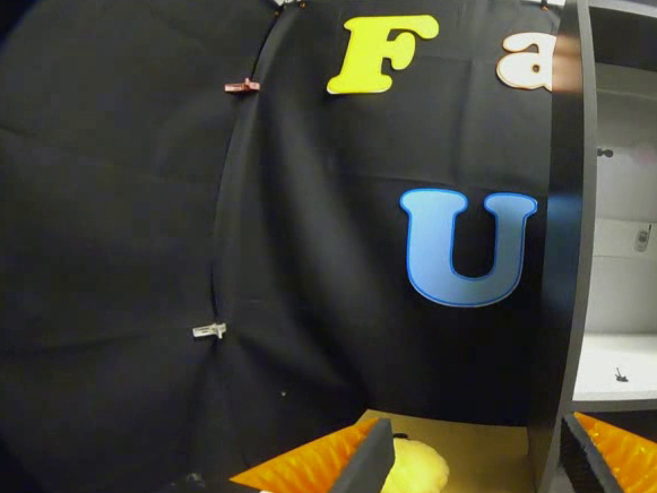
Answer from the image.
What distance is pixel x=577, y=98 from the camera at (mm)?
Pixel x=577, y=98 sits about 322 millimeters away.
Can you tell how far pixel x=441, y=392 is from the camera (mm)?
Depth: 825 millimeters.
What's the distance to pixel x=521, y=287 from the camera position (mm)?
About 748 millimeters from the camera.
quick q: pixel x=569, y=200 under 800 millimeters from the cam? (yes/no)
Yes
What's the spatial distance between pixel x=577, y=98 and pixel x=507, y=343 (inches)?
approx 26.2 inches
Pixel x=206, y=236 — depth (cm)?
Roughly 94.9 centimeters from the viewpoint.
